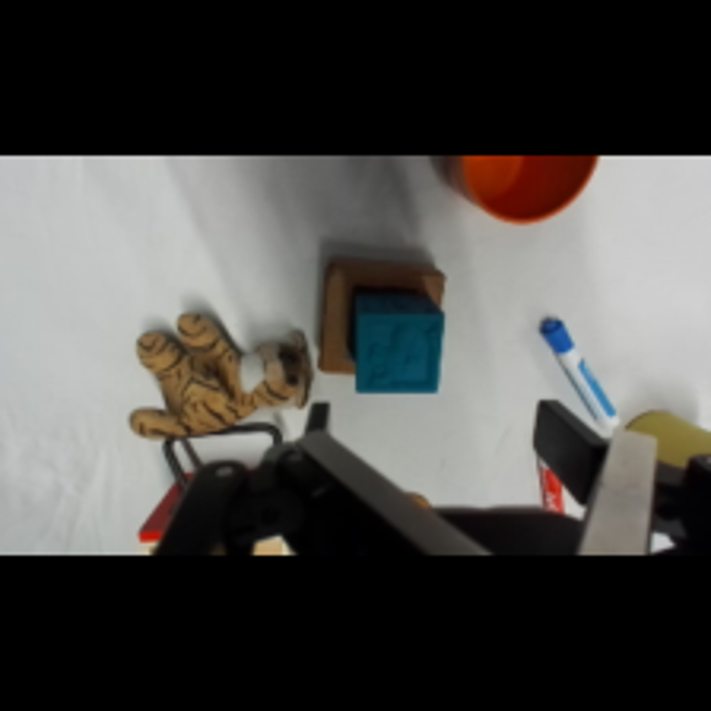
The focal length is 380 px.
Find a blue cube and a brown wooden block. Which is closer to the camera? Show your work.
Blue cube: pixel (398, 338), depth ≈ 24.9 cm
Brown wooden block: pixel (344, 277), depth ≈ 28.1 cm
Depths: 24.9 < 28.1
Closer: blue cube
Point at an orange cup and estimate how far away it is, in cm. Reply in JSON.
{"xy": [512, 188], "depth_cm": 28.3}
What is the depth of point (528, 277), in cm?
32.1
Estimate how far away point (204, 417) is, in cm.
29.7
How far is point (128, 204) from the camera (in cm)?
29.5
